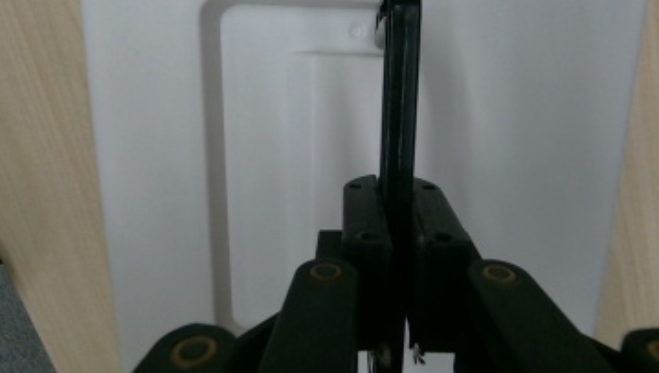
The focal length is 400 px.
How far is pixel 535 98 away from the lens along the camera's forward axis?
0.522ft

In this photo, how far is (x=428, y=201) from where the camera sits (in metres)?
0.09

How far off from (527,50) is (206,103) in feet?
0.43

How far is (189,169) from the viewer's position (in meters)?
0.17

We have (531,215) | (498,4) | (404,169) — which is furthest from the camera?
(531,215)

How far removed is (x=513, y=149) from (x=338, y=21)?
0.09 m

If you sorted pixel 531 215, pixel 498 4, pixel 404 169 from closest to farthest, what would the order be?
pixel 404 169 → pixel 498 4 → pixel 531 215

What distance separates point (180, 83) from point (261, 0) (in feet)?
0.15

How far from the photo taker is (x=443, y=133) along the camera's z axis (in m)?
0.16

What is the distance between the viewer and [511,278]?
6.8cm

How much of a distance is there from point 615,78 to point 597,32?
2.0 cm

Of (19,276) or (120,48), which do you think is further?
(19,276)

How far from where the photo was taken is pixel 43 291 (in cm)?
18.9

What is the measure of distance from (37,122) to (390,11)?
0.16 m

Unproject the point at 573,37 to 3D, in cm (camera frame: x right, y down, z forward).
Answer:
(9.8, -5.9, 15.3)

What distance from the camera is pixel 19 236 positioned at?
7.18 inches

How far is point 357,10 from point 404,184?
0.10m

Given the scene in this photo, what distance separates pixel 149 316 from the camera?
0.622ft

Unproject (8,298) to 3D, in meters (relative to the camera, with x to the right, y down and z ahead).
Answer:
(-0.734, 0.256, 0.949)

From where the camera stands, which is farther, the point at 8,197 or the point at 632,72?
the point at 8,197

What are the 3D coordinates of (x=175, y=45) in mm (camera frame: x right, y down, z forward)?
(-61, -56, 160)

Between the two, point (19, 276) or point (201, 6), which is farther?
point (19, 276)

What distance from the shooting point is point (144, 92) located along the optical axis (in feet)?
0.54
